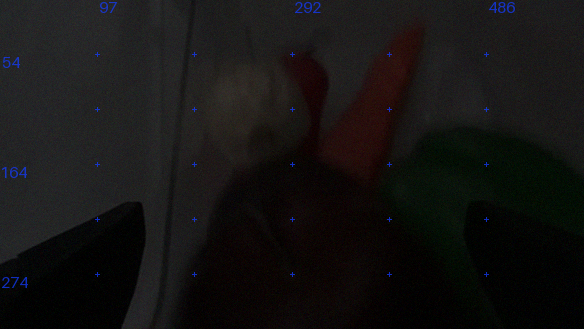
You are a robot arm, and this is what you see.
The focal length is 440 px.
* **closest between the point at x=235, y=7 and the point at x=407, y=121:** point at x=407, y=121
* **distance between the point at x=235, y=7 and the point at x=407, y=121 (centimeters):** 14.3
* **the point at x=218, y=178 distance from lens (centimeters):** 24.0
